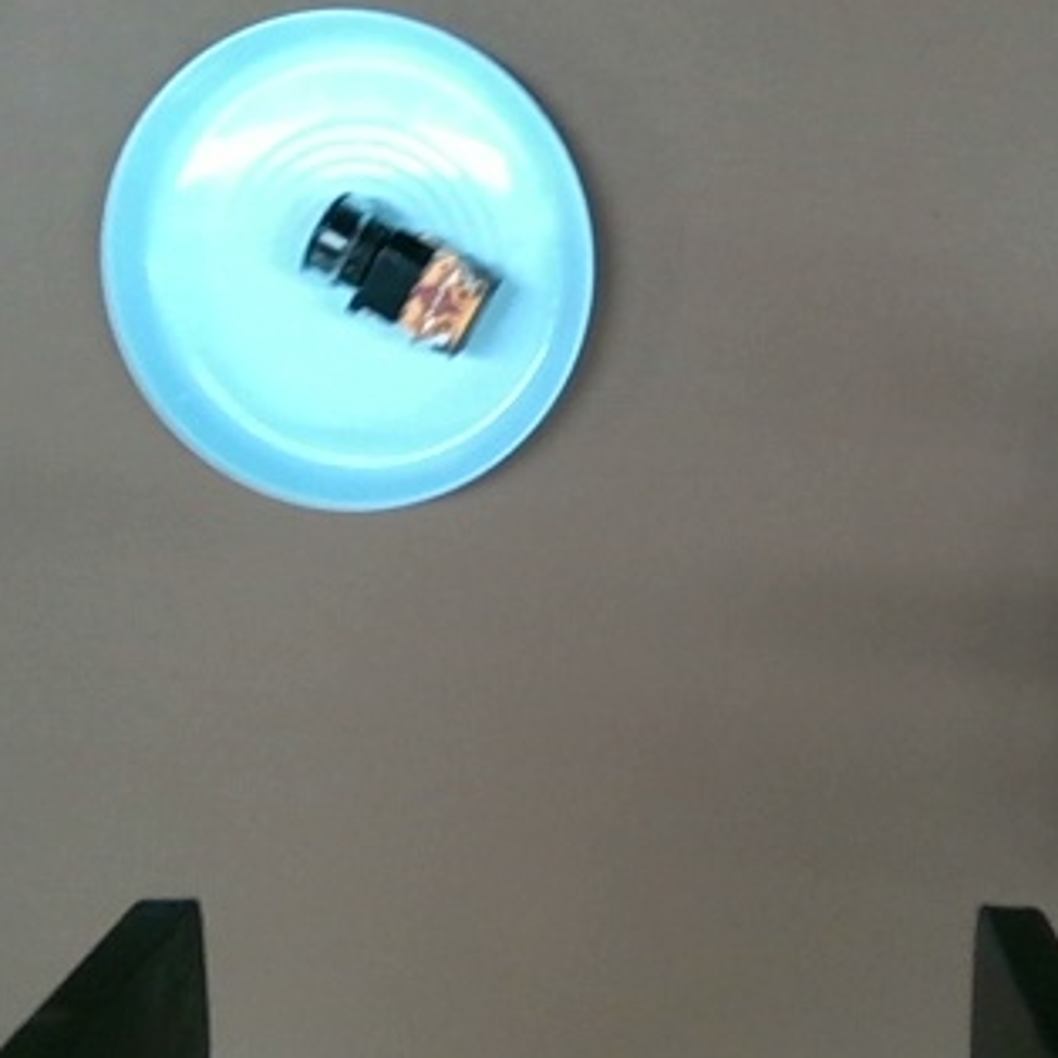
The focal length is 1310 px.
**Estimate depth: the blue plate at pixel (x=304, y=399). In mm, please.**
511 millimeters

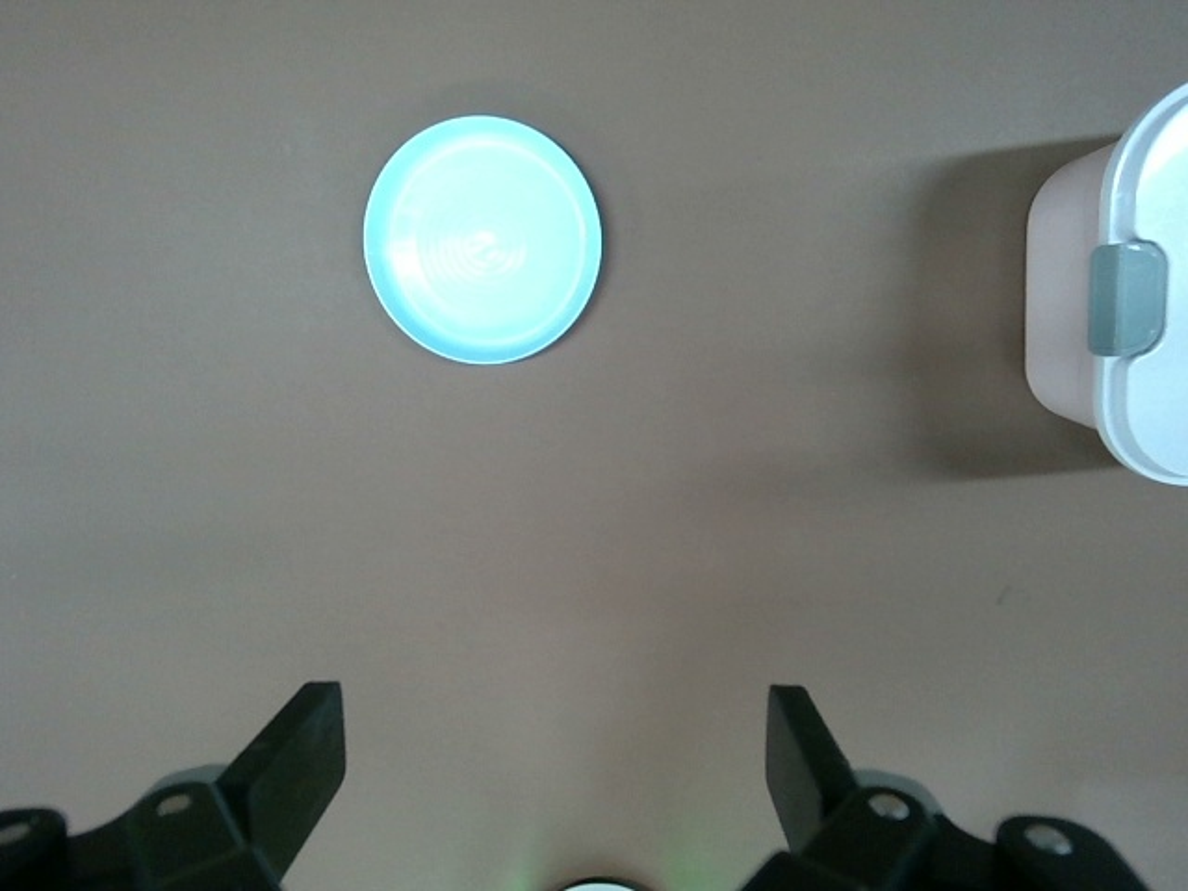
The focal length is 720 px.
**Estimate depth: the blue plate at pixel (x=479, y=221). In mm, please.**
562 millimeters

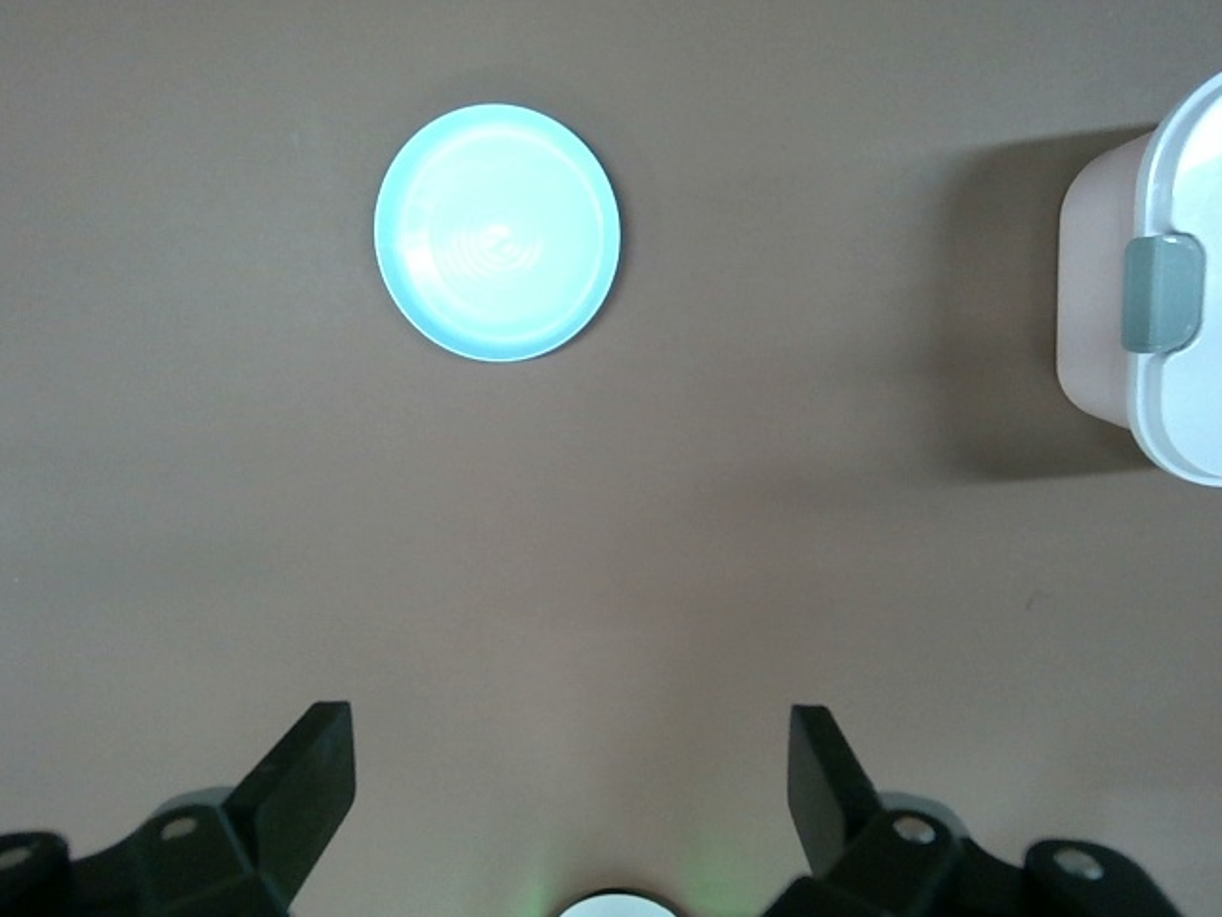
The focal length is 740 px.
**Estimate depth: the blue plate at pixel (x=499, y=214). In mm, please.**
559 millimeters

